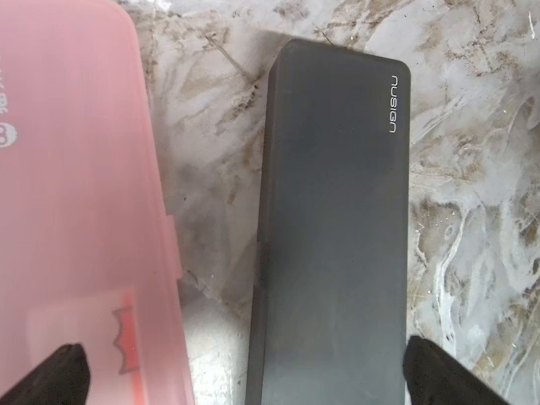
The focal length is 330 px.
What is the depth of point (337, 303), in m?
0.144
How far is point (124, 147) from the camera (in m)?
0.137
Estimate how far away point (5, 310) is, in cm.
12.2
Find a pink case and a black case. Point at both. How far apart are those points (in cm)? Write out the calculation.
Pink case: at (67, 226), depth ≈ 12.8 cm
Black case: at (325, 393), depth ≈ 13.9 cm
Gap across the image ≈ 12.3 cm
Depth gap = 13.9 − 12.8 = 1.1 cm
Total distance = √(gap across the image² + depth gap²) = √(12.3² + 1.1²) = 12.3 cm
